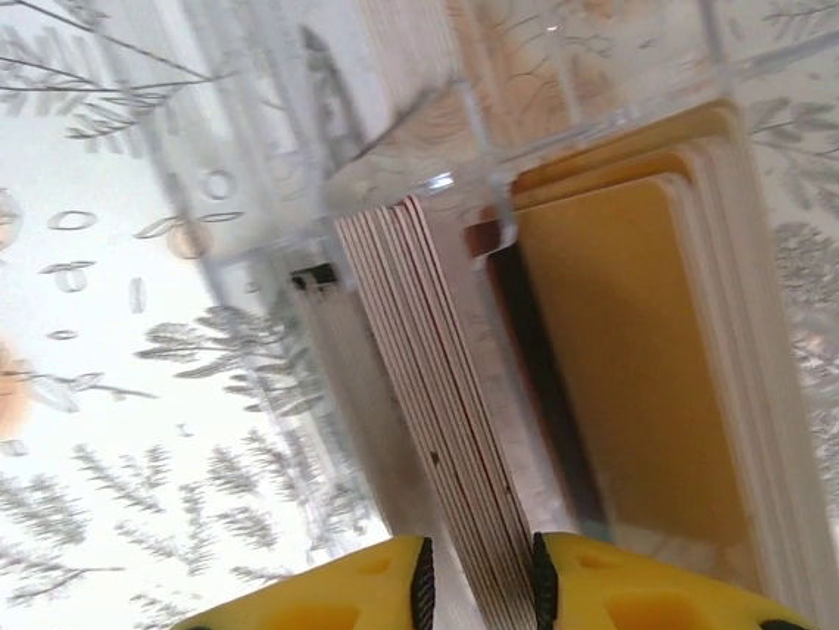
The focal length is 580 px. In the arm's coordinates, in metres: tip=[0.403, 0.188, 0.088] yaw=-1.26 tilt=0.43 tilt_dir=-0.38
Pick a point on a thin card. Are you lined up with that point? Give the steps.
Thin card: at (443, 415)
Going straight down, the gripper lands at: (482, 560)
Gap right in the image ~ -0.006 m
Gap up in the image ~ 0.024 m
Image right, in the arm's axes = (cos(yaw), sin(yaw)) = (cos(-1.26), sin(-1.26)) = (0.306, -0.952)
Image up, in the arm's axes = (-sin(yaw), cos(yaw)) = (0.952, 0.306)
Move = gap right * image right + gap up * image up = -0.006 * (0.306, -0.952) + 0.024 * (0.952, 0.306) = (0.021, 0.013) m
New position = tip + move = (0.403, 0.188) + (0.021, 0.013) = (0.424, 0.201) m
Length of the move = sqrt(0.021**2 + 0.013**2) = 0.025 m
Lined up (within 0.02 m)? 0.025 >= 0.02, so no
